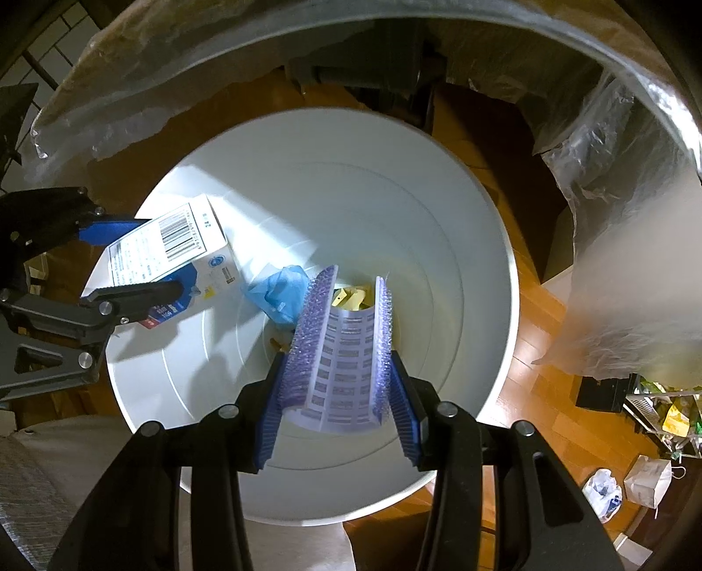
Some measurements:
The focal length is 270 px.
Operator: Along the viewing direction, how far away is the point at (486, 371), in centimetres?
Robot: 12.0 centimeters.
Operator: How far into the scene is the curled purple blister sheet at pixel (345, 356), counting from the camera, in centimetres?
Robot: I'd estimate 10.1 centimeters.
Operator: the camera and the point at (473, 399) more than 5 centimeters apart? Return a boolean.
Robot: true
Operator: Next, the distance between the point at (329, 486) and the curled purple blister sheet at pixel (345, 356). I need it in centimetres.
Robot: 9.2 centimeters or so.
